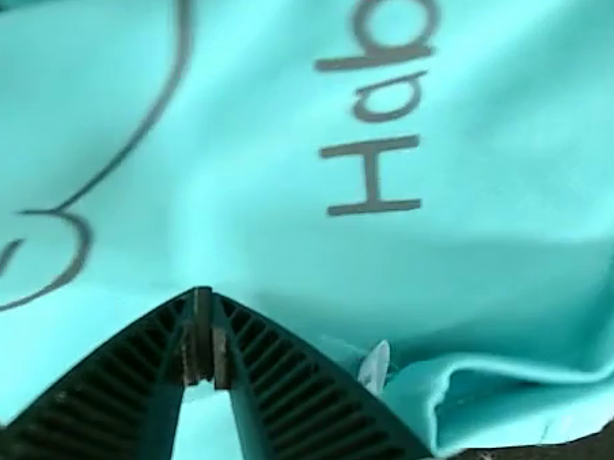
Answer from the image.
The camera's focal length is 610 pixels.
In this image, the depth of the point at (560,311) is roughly 179 mm.
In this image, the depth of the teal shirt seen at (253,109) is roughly 155 mm.
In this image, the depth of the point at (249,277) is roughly 167 mm.
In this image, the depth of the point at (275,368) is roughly 107 mm.
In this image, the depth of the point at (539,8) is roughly 159 mm.
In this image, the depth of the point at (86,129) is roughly 152 mm.
